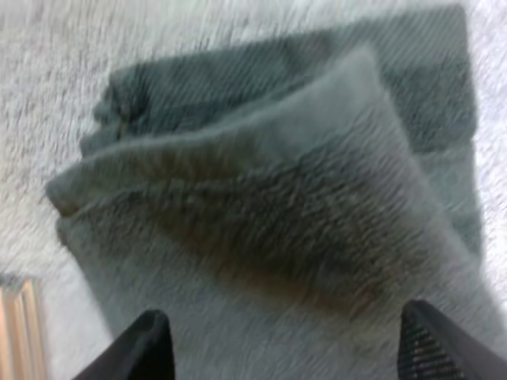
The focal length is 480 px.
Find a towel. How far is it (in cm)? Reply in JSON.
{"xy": [277, 213], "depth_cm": 16.9}
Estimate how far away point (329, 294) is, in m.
0.179
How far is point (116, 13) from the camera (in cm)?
18.4
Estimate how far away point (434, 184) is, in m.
0.188
